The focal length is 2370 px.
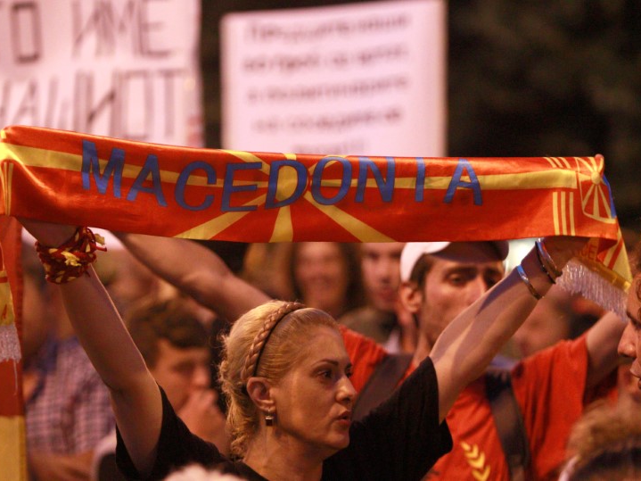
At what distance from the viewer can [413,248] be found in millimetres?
8657

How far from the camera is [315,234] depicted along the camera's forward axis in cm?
670

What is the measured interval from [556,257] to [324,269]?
6.37m

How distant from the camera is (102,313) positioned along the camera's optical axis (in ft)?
19.0

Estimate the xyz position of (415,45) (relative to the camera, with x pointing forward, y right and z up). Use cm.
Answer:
(1384, 55, 114)

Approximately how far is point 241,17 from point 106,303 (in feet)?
29.0

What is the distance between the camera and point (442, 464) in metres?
7.52

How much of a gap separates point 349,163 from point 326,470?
2.86 feet

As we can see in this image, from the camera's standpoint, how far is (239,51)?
14.7m

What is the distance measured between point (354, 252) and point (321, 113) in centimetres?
132

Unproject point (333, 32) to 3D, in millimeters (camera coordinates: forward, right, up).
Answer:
(14133, 80, 1237)

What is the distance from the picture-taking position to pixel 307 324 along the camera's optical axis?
257 inches

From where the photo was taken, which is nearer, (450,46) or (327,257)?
(327,257)

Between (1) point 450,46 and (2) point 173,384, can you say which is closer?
(2) point 173,384

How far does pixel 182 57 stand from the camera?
41.2 ft

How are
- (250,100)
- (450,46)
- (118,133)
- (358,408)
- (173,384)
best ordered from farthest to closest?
(450,46)
(250,100)
(118,133)
(173,384)
(358,408)

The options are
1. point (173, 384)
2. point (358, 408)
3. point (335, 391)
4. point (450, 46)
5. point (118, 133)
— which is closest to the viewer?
point (335, 391)

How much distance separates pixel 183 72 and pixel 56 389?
6.89 ft

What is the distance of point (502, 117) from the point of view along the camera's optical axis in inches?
920

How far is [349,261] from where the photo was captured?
520 inches

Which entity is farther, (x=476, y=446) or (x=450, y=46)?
(x=450, y=46)

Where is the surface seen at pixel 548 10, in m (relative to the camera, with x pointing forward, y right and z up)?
(22.19, 2.13, 2.15)

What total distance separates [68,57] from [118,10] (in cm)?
36
